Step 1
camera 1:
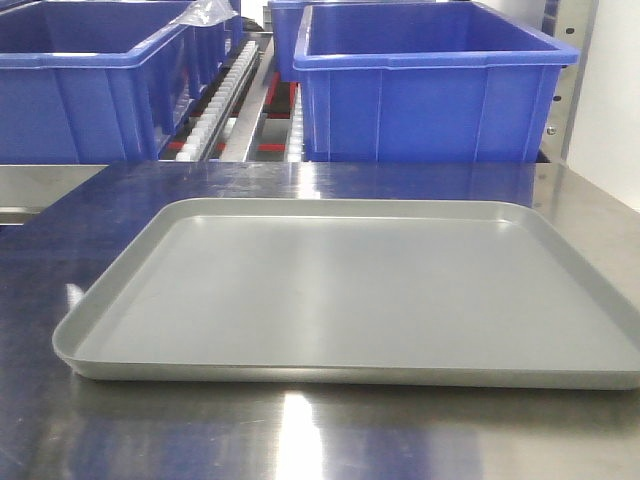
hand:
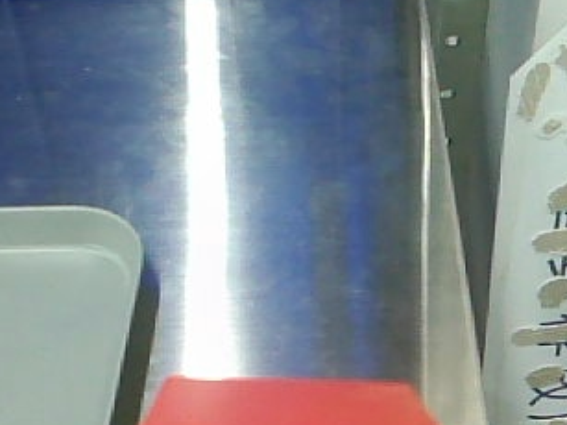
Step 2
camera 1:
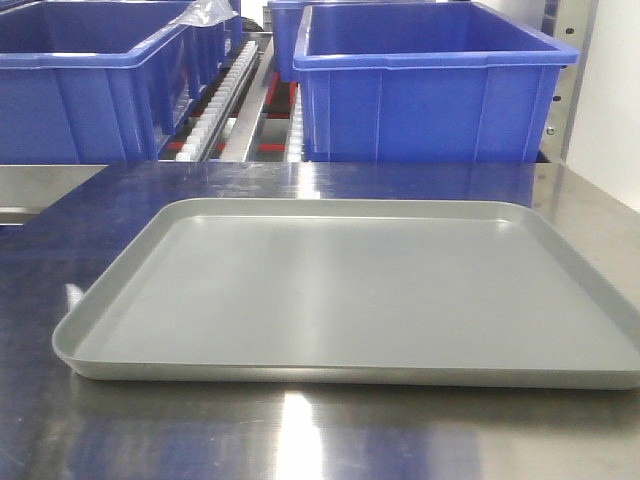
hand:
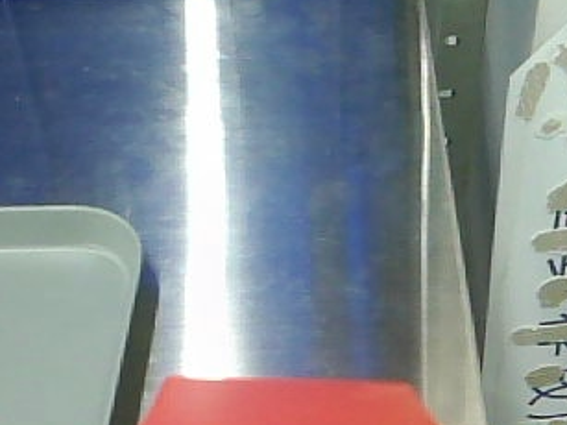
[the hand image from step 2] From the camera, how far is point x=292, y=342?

about 0.345 meters

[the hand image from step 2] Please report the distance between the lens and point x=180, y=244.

about 0.389 meters

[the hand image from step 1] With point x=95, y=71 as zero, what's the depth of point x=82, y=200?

about -0.075 meters

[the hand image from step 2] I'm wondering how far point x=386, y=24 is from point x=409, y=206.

about 0.142 meters

